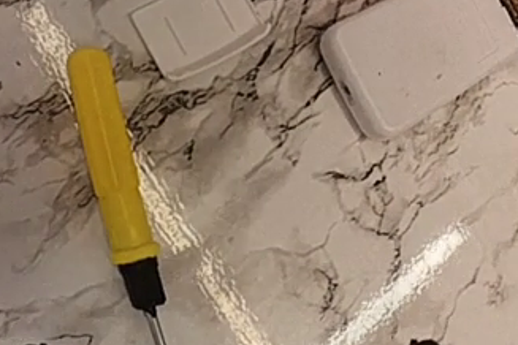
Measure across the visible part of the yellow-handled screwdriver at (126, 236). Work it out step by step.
Physical span ~ 1.5 cm
Opposite edges: (110, 241), (150, 231)
Apparent span = sqrt((150 - 110)**2 + (241 - 231)**2) = 41 px
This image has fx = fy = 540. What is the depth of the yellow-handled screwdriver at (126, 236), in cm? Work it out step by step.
Distance = focal length * physical span / apparent span = 540 * 1.5 / 41 = 19.8 cm
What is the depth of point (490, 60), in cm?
23.3
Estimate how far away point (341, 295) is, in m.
0.21
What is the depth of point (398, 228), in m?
0.23
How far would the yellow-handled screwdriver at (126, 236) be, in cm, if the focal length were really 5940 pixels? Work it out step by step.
Distance = focal length * physical span / apparent span = 5940 * 1.5 / 41 = 217.3 cm
